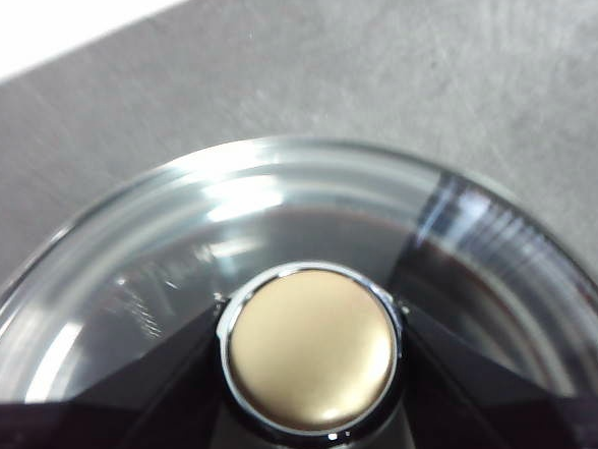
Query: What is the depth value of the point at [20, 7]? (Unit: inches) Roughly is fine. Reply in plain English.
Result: The estimated depth of the point at [20, 7] from the camera is 18 inches.
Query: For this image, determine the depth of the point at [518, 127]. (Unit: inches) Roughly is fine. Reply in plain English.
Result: The point at [518, 127] has a depth from the camera of 18 inches.
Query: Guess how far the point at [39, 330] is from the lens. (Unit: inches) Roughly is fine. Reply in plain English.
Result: In this image, the depth of the point at [39, 330] is roughly 6 inches.
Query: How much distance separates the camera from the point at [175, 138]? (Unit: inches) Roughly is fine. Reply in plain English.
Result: The z-distance from the camera to the point at [175, 138] is 17 inches.
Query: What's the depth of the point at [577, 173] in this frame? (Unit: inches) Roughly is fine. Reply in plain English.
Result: The point at [577, 173] appears at a camera distance of 16 inches.
